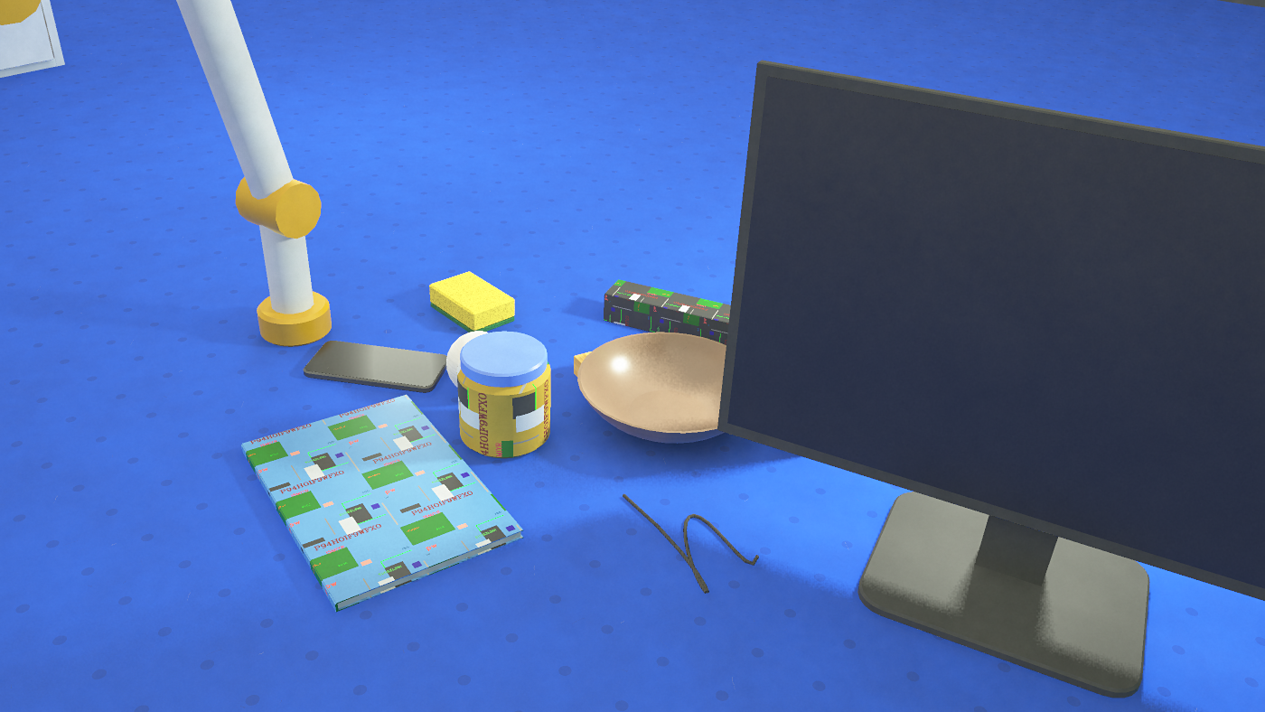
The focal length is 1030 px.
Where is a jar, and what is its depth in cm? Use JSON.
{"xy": [504, 394], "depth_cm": 95.1}
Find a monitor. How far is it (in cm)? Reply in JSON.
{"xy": [1008, 354], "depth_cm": 77.2}
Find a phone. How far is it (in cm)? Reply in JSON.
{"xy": [377, 366], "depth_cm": 111.0}
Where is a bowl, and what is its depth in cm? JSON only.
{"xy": [657, 385], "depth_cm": 111.0}
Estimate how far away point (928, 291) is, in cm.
77.8
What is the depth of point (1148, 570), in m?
0.90
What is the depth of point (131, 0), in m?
2.46
